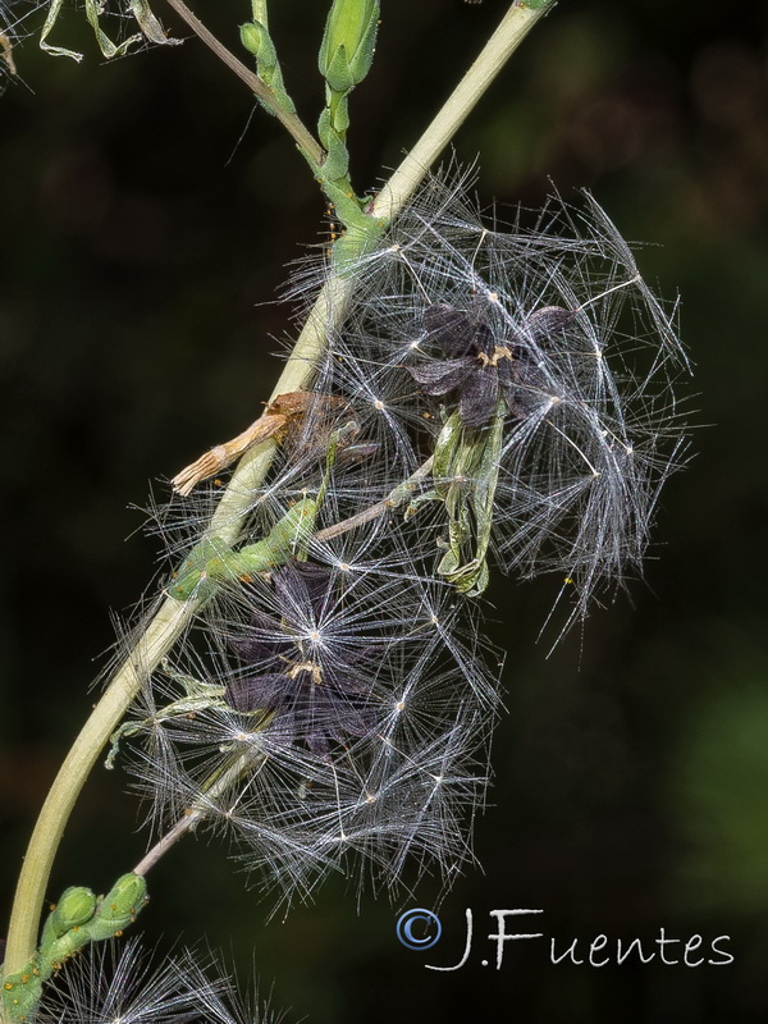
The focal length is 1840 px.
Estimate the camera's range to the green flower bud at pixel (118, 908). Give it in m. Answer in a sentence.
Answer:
The green flower bud at pixel (118, 908) lies at roughly 0.109 metres from the camera.
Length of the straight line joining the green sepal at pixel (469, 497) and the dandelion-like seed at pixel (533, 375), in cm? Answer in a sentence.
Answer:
The real-world distance between the green sepal at pixel (469, 497) and the dandelion-like seed at pixel (533, 375) is approximately 0.8 centimetres.
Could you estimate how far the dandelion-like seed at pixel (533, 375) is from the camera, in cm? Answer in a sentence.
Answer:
Relative to the camera, the dandelion-like seed at pixel (533, 375) sits at a depth of 10.7 centimetres.
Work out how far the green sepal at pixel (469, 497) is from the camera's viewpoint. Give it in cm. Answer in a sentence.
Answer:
The green sepal at pixel (469, 497) has a depth from the camera of 10.9 centimetres.
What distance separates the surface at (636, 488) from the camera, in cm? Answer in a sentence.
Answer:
The camera sees the surface at (636, 488) at a depth of 11.5 centimetres.
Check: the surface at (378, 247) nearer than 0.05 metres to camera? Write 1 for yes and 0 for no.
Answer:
0
